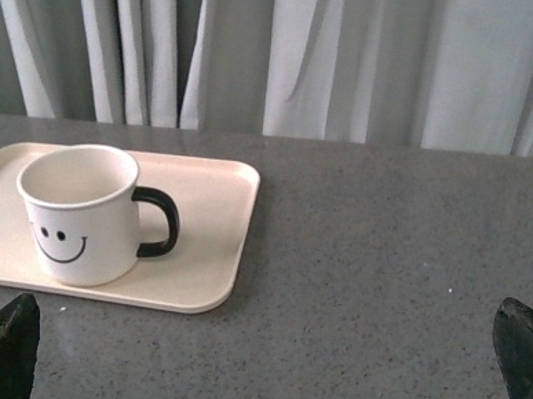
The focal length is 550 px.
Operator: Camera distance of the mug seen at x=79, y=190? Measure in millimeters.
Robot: The mug seen at x=79, y=190 sits about 487 millimeters away.
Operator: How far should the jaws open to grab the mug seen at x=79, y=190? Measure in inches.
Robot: 4.1 inches
